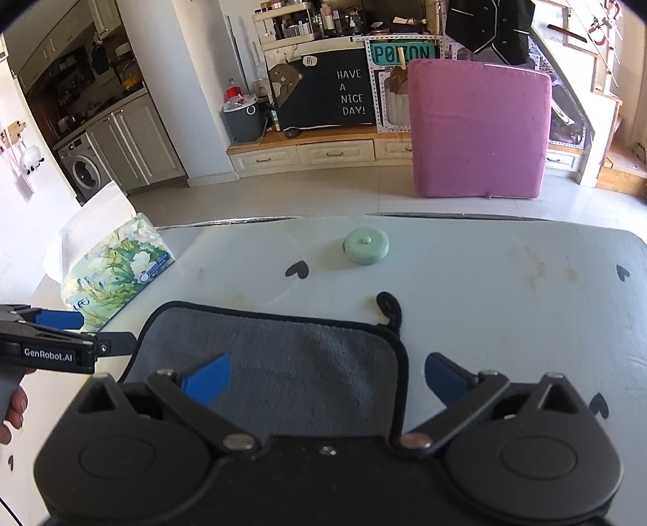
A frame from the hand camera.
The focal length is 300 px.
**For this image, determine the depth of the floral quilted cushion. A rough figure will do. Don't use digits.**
Not visible

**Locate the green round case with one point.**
(366, 245)

